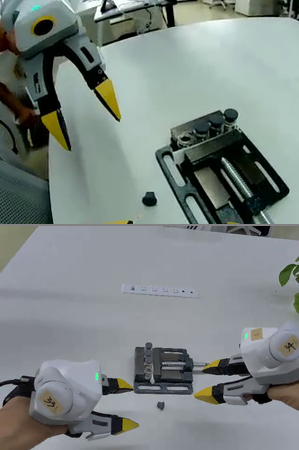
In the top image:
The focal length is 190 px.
How much distance lies between the stopper at (149, 197) and the vise at (222, 168), point to point in metres?
around 0.097 meters
Tell me which of pixel (245, 89) and the vise at (222, 168) is more distant from the lens.
pixel (245, 89)
Estimate the camera's range to the stopper at (149, 197). Give it in metres.
around 0.217 meters
For this image, determine the depth of pixel (264, 53). Give it in metres.
around 0.458 meters
Ranking pixel (212, 201) and pixel (159, 204) by distance from the camera, which comes out farther?
pixel (159, 204)
Distance of pixel (193, 177) from the lens in metres?
around 0.221 meters
